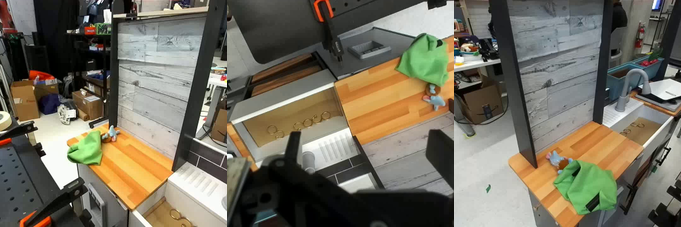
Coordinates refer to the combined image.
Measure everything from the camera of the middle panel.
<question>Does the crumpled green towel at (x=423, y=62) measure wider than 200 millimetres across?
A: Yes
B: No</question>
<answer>B</answer>
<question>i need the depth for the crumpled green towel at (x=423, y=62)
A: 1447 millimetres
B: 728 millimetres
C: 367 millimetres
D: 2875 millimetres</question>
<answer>B</answer>
